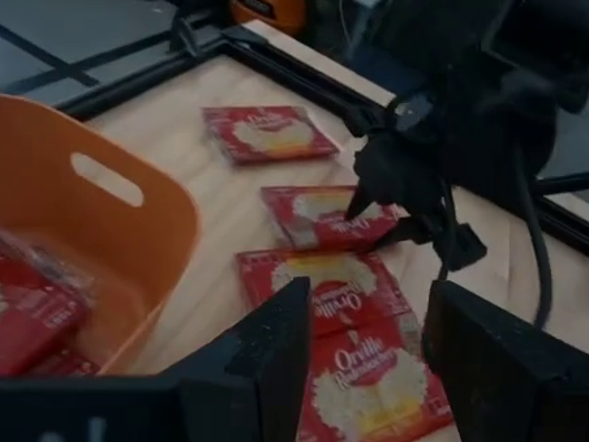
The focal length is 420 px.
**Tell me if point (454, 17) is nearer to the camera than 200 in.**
Yep.

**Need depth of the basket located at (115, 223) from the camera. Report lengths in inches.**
~12.8 in.

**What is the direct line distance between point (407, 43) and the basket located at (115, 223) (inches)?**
~81.6 in.

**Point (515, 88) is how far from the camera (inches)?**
~9.7 in.

